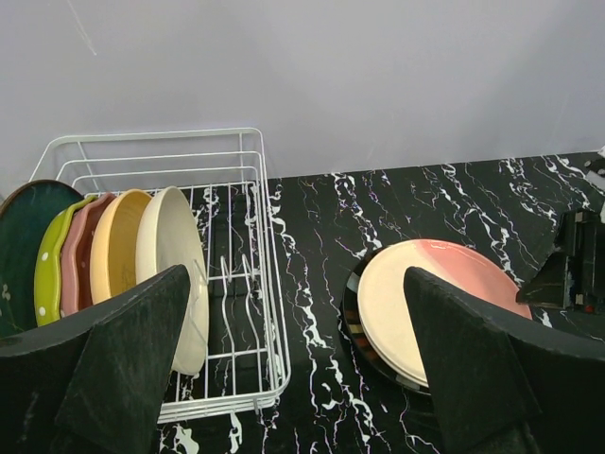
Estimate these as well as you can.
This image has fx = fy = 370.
Q1. To put the yellow plate at pixel (x=47, y=276) at the image centre by turning the camera, should the camera turn right or left?
A1. left

Q2. If a spotlight crossed the photo starting at the right edge, would it light the yellow plate at pixel (x=47, y=276) after or before lighting the centre?
A2. after

Q3. If this photo were flipped top to bottom, which half would the part of the dark green plate at pixel (x=30, y=208) appear in, left or right?
A3. left

Q4. To look directly at the dark green plate at pixel (x=30, y=208), should a person sharing the camera's viewpoint turn right or left?
A4. left

